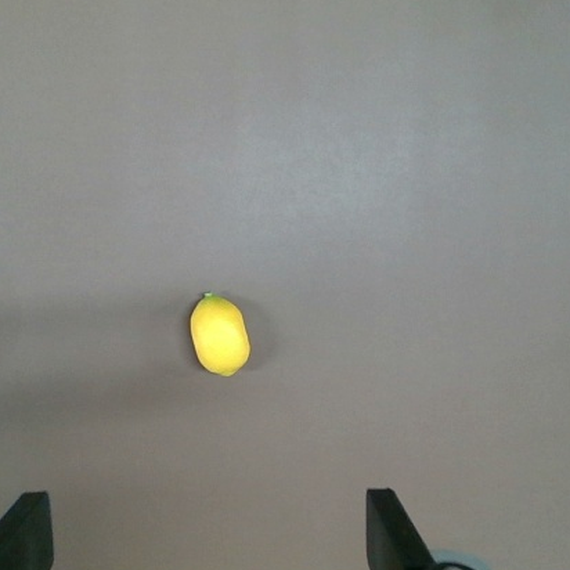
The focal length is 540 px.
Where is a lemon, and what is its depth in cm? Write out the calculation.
Pixel: (219, 334)
Endpoints: (209, 294), (229, 376)
Span in the image = sqrt((229 - 209)^2 + (376 - 294)^2) = 84 px
Real span: about 9.1 cm
Depth = focal length * real span / span in the image = 540 * 9.1 / 84 = 58.5 cm
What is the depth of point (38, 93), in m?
0.580
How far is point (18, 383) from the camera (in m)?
0.624
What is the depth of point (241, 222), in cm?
60.5
